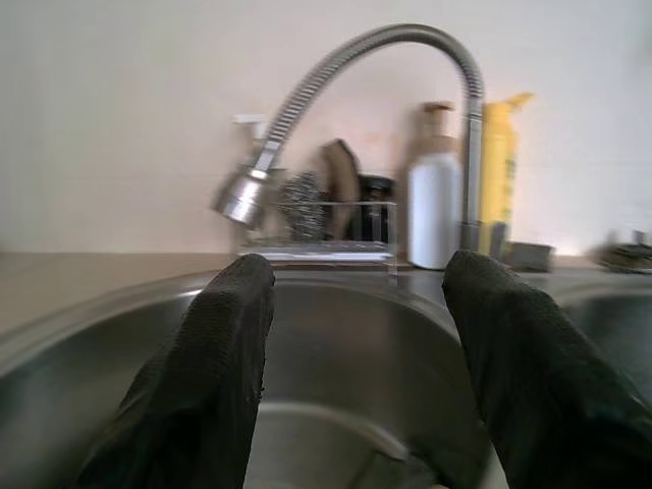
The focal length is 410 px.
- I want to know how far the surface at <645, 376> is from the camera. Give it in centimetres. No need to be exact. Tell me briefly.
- It's about 40 cm away.
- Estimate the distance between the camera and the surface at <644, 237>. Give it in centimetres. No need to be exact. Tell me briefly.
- The depth is 48 cm.
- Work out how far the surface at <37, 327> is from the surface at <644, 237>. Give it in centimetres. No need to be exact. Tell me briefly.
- About 66 cm, straight-line.
